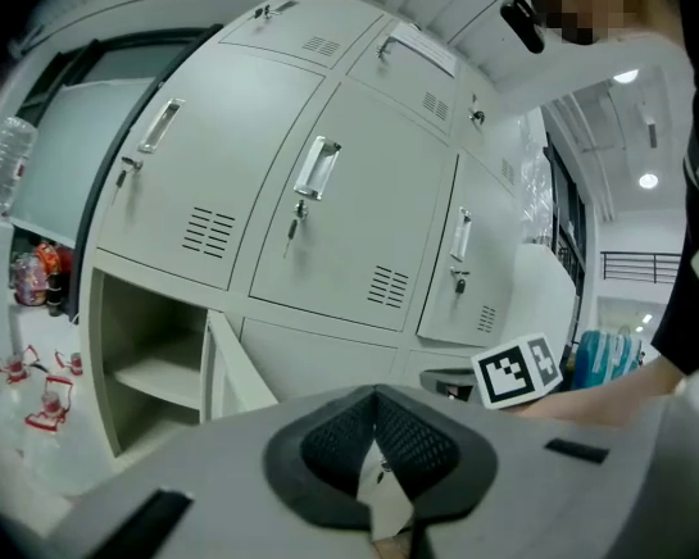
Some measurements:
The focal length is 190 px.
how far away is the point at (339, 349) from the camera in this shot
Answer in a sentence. Its depth is about 30.1 centimeters.
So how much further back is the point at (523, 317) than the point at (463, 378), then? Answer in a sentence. My estimate is 20.0 centimeters.
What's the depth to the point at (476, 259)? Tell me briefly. About 37.5 centimeters from the camera.
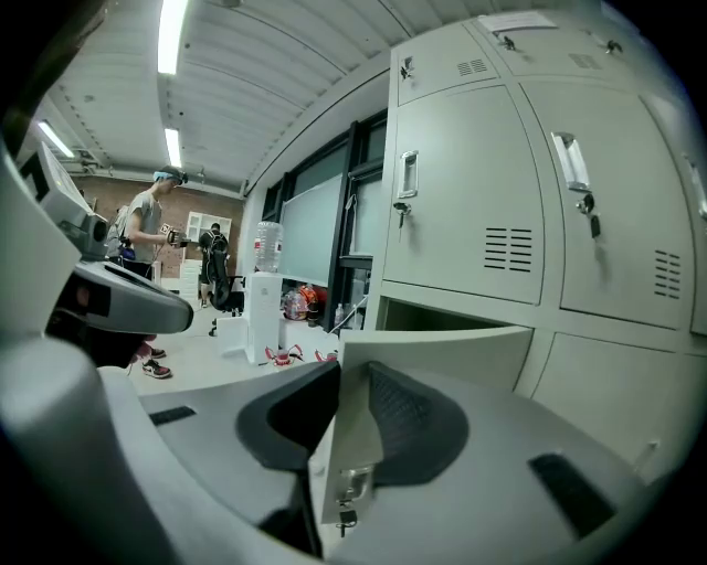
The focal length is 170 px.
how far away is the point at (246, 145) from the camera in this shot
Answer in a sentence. Its depth is about 205.0 centimeters.
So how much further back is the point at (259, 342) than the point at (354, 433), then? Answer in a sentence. My estimate is 119.0 centimeters.
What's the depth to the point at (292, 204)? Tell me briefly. About 236.9 centimeters from the camera.
